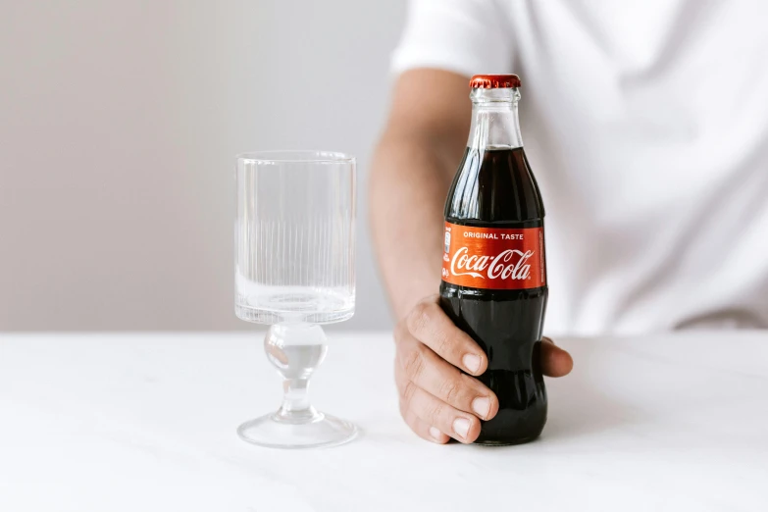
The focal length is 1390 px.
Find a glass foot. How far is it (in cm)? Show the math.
Position in the image: (297, 432)
Opposite edges: (237, 432), (358, 431)
Size in pixels = √((358 - 237)² + (432 - 431)²) = 121 px
Actual size ≈ 6.9 cm
Depth = focal length · actual size / size in pixels = 1390 · 6.9 / 121 = 79.3 cm
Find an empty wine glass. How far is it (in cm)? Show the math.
Position in the image: (296, 278)
Opposite edges: (293, 151), (296, 445)
Size in pixels = √((296 - 293)² + (445 - 151)²) = 294 px
Actual size ≈ 16.5 cm
Depth = focal length · actual size / size in pixels = 1390 · 16.5 / 294 = 78.0 cm
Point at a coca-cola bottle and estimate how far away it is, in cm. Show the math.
Position in the image: (499, 260)
Opposite edges: (485, 75), (511, 442)
Size in pixels = √((511 - 485)² + (442 - 75)²) = 368 px
Actual size ≈ 20.4 cm
Depth = focal length · actual size / size in pixels = 1390 · 20.4 / 368 = 77.1 cm
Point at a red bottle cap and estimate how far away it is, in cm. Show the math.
Position in the image: (494, 81)
Opposite edges: (470, 82), (519, 80)
Size in pixels = √((519 - 470)² + (82 - 80)²) = 49 px
Actual size ≈ 2.7 cm
Depth = focal length · actual size / size in pixels = 1390 · 2.7 / 49 = 76.6 cm
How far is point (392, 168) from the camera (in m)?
1.13
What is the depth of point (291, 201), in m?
0.78
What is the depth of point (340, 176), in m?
0.78
